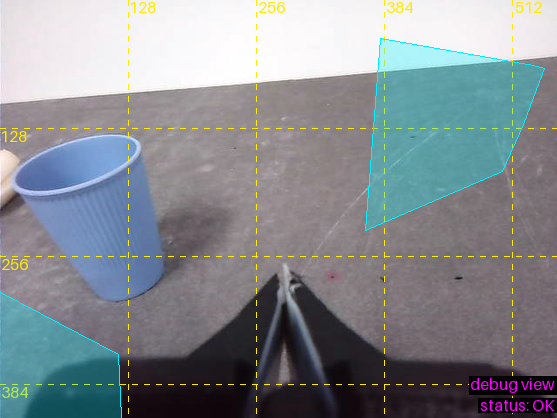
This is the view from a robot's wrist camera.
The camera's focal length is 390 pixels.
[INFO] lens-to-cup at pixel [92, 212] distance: 25 cm
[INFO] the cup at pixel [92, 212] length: 12 cm
